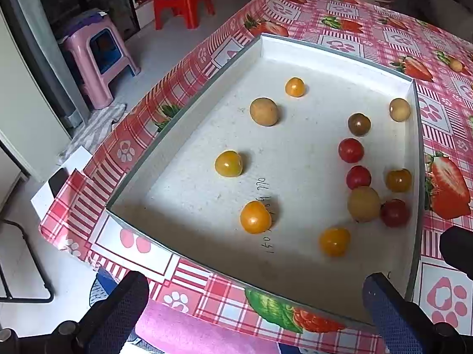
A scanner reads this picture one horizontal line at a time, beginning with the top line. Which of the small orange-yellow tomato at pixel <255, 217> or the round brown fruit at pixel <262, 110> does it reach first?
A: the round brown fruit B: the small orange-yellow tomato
A
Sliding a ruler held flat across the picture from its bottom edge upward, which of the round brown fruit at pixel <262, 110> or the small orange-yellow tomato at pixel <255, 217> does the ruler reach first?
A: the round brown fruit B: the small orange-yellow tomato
B
